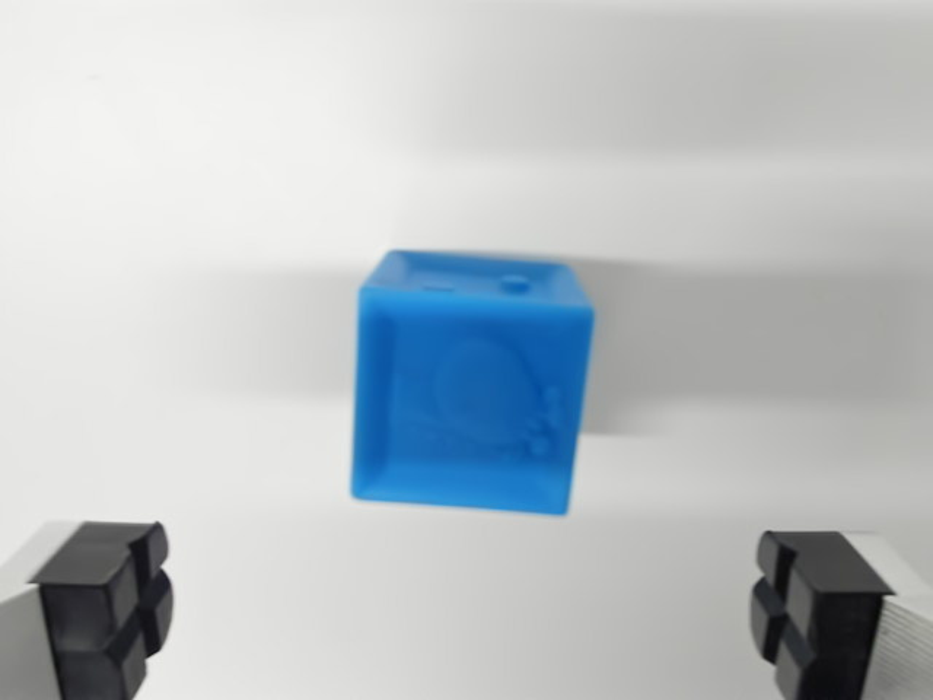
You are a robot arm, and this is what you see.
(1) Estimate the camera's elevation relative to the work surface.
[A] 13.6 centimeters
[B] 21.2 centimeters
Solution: B
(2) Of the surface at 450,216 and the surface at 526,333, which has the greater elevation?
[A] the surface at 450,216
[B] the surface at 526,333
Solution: B
